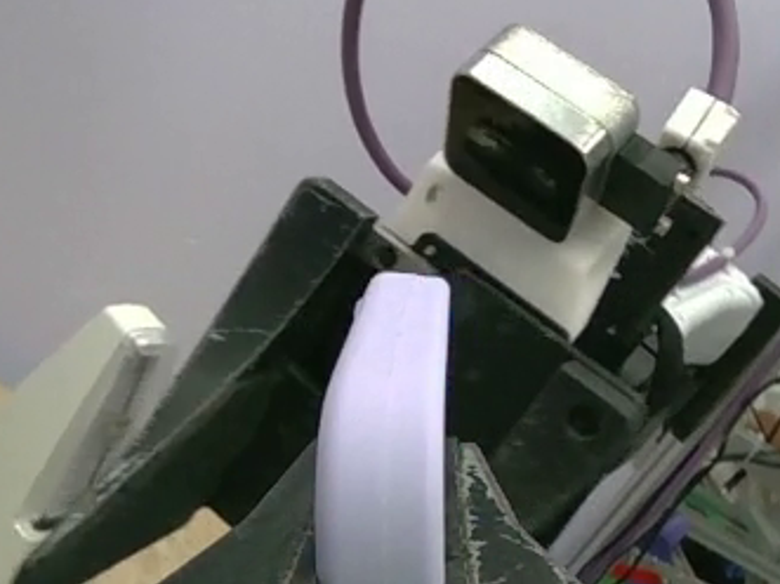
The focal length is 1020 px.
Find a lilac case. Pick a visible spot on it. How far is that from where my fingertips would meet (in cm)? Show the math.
Where the fingertips would meet: at (396, 457), depth ≈ 14.8 cm
Lilac case: at (382, 448), depth ≈ 10.3 cm
Ahead = object depth - fingertip depth = 10.3 - 14.8 = -4.5 cm
Right of the fingertips ≈ 0.1 cm
Down from the fingertips ≈ -0.8 cm
Straight-line distance = √(ahead² + right² + down²) = √((-4.5)² + 0.1² + (-0.8)²) = 4.6 cm
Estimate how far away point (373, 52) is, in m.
0.776
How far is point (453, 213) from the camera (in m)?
0.273
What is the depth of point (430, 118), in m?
0.799
